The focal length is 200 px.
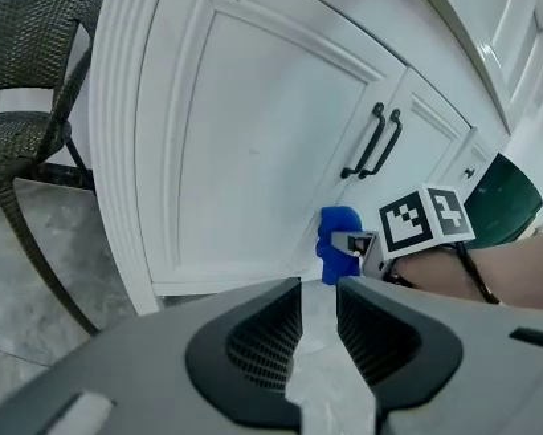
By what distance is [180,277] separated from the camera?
0.36m

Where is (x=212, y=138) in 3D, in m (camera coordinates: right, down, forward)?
(-0.067, -0.083, 0.210)

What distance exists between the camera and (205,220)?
0.945 feet

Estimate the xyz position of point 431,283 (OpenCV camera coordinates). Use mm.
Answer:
(146, 70, 151)

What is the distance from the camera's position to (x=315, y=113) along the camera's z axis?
0.21 metres

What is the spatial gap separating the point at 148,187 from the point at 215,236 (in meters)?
0.12

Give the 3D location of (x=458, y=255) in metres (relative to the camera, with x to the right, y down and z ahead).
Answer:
(0.167, 0.043, 0.134)

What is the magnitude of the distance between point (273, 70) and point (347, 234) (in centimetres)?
22.7

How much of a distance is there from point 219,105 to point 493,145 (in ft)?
2.48

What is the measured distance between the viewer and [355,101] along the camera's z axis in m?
0.21

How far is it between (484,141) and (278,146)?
0.55 metres

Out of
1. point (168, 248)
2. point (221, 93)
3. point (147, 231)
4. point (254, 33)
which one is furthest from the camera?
point (168, 248)

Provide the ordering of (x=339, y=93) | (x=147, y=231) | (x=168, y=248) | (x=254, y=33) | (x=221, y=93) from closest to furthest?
(x=254, y=33), (x=221, y=93), (x=339, y=93), (x=147, y=231), (x=168, y=248)

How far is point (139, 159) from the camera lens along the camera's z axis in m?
0.20

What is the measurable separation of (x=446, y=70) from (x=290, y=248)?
0.43 meters

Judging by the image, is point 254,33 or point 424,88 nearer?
point 254,33

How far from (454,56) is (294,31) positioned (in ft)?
0.92

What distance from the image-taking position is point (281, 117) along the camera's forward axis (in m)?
0.21

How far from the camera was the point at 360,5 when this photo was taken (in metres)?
0.12

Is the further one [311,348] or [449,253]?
[311,348]

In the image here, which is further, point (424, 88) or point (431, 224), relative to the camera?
point (424, 88)

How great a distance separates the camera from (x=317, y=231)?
1.214ft

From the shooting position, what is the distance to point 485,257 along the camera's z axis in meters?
0.12
